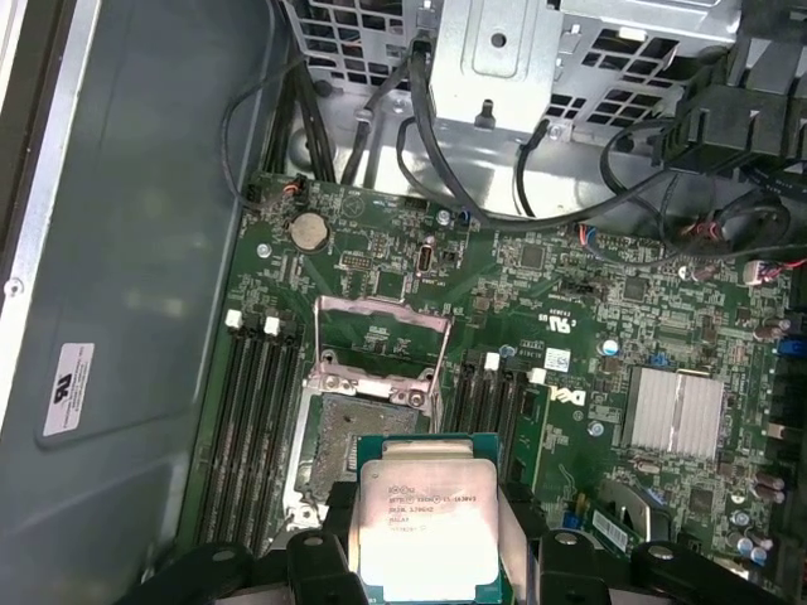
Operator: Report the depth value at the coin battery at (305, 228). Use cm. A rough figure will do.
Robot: 27 cm
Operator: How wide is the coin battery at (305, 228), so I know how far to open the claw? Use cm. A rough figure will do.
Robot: 2 cm
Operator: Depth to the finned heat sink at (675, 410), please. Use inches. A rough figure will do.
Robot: 10 in
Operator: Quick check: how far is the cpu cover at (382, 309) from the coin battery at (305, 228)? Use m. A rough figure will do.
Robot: 0.06 m
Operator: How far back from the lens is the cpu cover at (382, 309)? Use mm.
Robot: 273 mm
